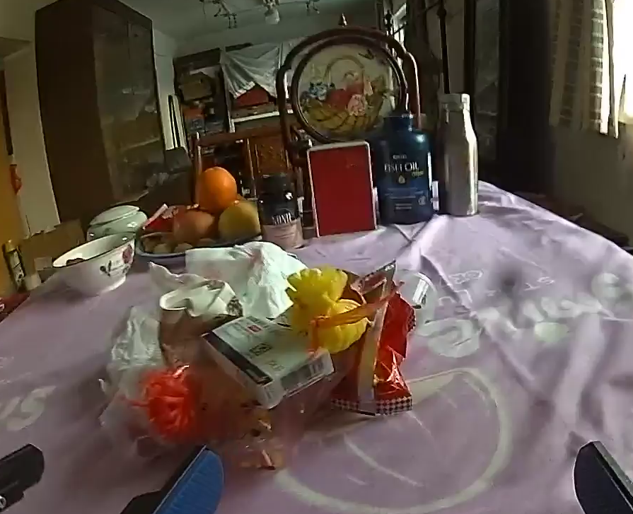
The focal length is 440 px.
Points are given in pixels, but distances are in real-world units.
As the crow flies, the spot at (319, 320) to the spot at (405, 392) is 82 millimeters.
In this image, the depth of the spot at (559, 402) is roughly 248 millimeters.
Of the spot at (405, 392) and the spot at (143, 254), nearest the camera position is the spot at (405, 392).
In this photo, of the spot at (501, 389) and the spot at (443, 66), the one closer to the camera is the spot at (501, 389).
The spot at (319, 320) lies at roughly 252 millimeters from the camera.
The distance between the camera and the spot at (407, 360) comes out to 334 millimeters.
